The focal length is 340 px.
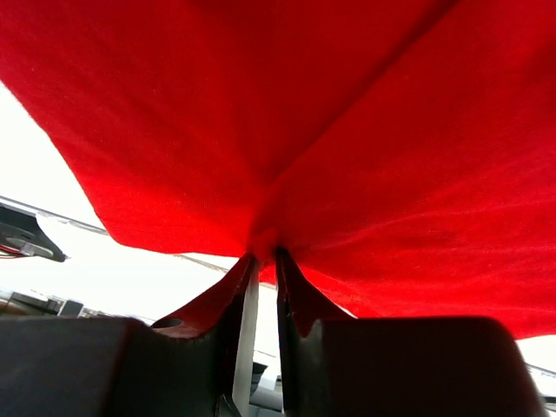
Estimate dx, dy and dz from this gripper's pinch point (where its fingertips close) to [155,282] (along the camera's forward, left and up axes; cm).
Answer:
(14.2, 10.0, -4.1)

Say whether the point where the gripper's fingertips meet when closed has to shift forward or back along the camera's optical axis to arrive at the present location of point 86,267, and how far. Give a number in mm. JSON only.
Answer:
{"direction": "forward", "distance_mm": 158}

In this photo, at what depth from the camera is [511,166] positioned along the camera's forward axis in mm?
75

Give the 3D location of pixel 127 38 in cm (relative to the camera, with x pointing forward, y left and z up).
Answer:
(6.8, 3.0, 3.4)

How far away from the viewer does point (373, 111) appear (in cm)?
7.1

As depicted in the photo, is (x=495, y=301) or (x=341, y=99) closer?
(x=341, y=99)

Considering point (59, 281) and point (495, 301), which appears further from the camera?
point (59, 281)

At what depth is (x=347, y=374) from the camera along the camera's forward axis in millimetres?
37

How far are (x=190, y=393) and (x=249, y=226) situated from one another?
0.242 ft

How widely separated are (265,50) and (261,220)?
6.9cm

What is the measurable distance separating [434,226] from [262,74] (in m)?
0.067

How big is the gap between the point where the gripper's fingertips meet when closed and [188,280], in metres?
0.122

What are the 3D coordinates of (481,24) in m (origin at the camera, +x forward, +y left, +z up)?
(0.052, -0.031, 0.028)

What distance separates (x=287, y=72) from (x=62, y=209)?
169 millimetres

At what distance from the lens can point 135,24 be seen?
64 millimetres

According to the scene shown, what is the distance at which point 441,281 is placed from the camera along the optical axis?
0.424 feet

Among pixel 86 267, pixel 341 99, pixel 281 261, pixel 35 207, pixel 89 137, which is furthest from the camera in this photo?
pixel 86 267

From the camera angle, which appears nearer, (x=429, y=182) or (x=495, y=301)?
(x=429, y=182)

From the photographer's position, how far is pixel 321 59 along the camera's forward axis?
0.063m

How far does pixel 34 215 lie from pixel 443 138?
0.741 ft

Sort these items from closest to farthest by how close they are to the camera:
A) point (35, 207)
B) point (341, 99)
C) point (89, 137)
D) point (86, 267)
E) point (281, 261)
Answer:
1. point (341, 99)
2. point (89, 137)
3. point (281, 261)
4. point (35, 207)
5. point (86, 267)

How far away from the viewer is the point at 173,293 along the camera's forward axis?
31.1cm

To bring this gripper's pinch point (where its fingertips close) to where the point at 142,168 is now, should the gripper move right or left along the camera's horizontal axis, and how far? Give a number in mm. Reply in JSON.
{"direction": "left", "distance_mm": 40}

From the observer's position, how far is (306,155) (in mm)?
88

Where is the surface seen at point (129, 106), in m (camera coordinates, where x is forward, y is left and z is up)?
(0.086, 0.038, 0.027)

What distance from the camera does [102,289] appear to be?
0.413 metres

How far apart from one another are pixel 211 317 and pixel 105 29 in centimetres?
6.4
